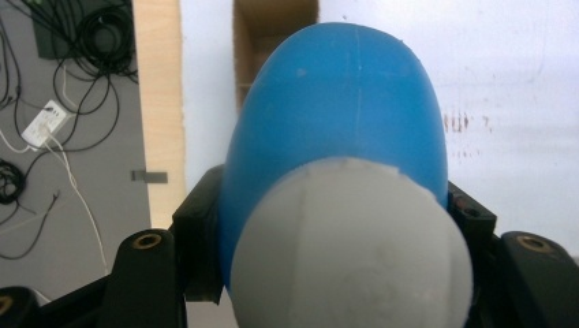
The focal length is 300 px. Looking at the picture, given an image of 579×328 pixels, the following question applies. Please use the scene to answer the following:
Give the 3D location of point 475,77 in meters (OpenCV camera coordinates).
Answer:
(0.308, -0.144, 0.488)

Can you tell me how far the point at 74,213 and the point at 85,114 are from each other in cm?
44.1

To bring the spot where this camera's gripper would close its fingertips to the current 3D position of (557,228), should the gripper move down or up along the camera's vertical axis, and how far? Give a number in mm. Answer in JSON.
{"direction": "down", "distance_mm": 105}

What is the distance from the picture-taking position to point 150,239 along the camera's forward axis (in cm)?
7.2

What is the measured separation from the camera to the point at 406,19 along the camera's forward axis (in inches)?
18.97

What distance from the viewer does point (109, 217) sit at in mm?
1282

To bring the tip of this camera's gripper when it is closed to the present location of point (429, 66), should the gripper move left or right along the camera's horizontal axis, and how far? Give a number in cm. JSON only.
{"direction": "right", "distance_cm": 22.2}

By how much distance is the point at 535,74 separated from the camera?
483mm

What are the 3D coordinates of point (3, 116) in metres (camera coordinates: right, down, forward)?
(-1.211, -0.201, 1.246)

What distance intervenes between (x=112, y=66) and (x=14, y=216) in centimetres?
81.7

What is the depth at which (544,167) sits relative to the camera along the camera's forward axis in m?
0.50

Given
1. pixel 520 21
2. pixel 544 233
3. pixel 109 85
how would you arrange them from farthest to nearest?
pixel 109 85 → pixel 544 233 → pixel 520 21

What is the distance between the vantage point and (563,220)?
51.1cm

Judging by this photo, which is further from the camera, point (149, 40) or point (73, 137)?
point (73, 137)

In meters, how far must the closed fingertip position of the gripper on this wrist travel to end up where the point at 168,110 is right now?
0.49

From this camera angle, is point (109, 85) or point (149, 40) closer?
point (149, 40)

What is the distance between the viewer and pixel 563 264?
0.06m

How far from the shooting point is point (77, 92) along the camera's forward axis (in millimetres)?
1210

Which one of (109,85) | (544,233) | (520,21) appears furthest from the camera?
(109,85)

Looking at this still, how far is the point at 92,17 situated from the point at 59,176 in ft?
2.23

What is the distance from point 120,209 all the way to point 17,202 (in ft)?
1.55

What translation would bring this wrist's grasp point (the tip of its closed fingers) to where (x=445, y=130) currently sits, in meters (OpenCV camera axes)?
(0.256, -0.065, 0.390)

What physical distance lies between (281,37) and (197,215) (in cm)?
46.8

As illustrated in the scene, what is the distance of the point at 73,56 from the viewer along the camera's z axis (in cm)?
117.0

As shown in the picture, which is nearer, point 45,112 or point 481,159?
point 481,159

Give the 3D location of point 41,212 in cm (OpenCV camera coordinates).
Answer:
(-109.3, 21.2, 129.5)

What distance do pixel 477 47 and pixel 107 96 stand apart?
1282mm
